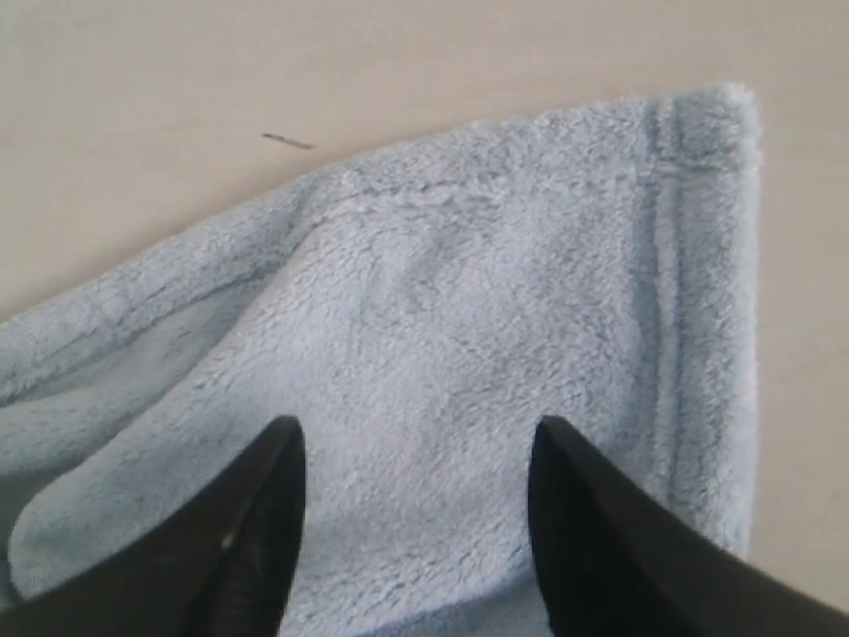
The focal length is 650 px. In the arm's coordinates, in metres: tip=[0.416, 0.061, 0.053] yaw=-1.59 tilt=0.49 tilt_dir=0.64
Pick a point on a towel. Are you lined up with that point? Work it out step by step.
Towel: pixel (434, 292)
Spot straight below the gripper: (483, 416)
Offset right in the picture ≈ -0.014 m
Offset up in the picture ≈ 0.033 m
Picture right, in the arm's axes = (cos(yaw), sin(yaw)) = (cos(-1.59), sin(-1.59)) = (-0.019, -1.000)
Picture up, in the arm's axes = (-sin(yaw), cos(yaw)) = (1.000, -0.019)
Move = offset right × picture right + offset up × picture up = -0.014 × (-0.019, -1.000) + 0.033 × (1.000, -0.019) = (0.033, 0.013) m
New position = tip + move = (0.416, 0.061) + (0.033, 0.013) = (0.449, 0.074) m
Length of the move = √(0.033² + 0.013²) = 0.035 m
Lined up (within 0.02 m)? 0.035 ≥ 0.02, so no
